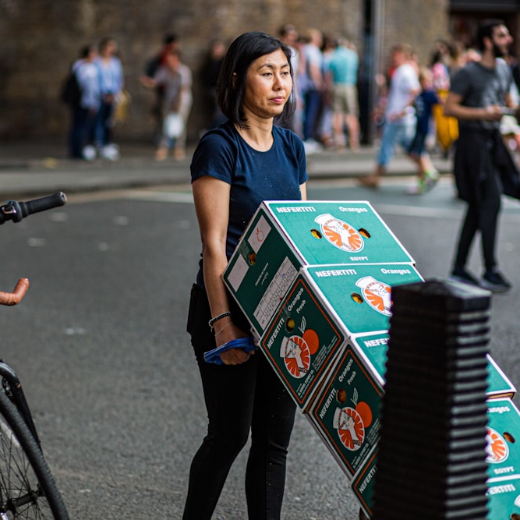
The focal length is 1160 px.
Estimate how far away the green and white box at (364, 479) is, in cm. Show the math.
Edge pixels: (375, 447), (368, 519)
Physical span: about 19.0 cm
Span in the image = sqrt((375 - 368)^2 + (519 - 447)^2) = 72 px
Distance from the camera = focal length * physical span / span in the image = 1160 * 19.0 / 72 = 306.1 cm
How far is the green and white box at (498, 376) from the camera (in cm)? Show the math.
Edge pixels: (490, 356), (490, 398)
Physical span: about 11.1 cm
Span in the image = 398 - 356 = 42 px
Distance from the camera = focal length * physical span / span in the image = 1160 * 11.1 / 42 = 306.6 cm
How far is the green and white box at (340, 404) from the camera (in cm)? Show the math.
Edge pixels: (347, 345), (351, 479)
Physical span: about 35.1 cm
Span in the image = sqrt((351 - 347)^2 + (479 - 345)^2) = 134 px
Distance from the camera = focal length * physical span / span in the image = 1160 * 35.1 / 134 = 303.9 cm
